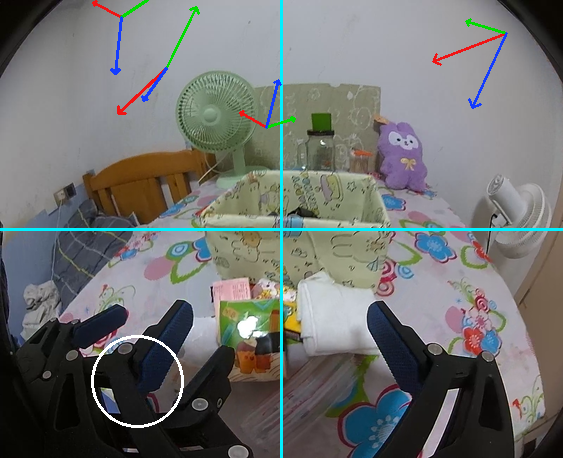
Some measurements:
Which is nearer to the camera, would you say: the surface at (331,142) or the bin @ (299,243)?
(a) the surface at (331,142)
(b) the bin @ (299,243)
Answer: (b) the bin @ (299,243)
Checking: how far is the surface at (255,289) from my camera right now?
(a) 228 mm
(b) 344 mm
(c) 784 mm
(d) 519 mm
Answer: (a) 228 mm
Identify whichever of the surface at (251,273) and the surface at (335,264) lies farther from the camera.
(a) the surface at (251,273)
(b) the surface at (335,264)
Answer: (a) the surface at (251,273)
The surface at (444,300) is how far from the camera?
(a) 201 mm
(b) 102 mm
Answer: (a) 201 mm
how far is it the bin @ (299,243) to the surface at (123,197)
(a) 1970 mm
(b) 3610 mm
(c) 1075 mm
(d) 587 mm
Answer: (c) 1075 mm
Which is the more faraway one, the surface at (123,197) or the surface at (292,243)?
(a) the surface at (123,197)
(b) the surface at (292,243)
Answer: (a) the surface at (123,197)
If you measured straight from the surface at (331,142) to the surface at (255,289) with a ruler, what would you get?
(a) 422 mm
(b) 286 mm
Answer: (a) 422 mm
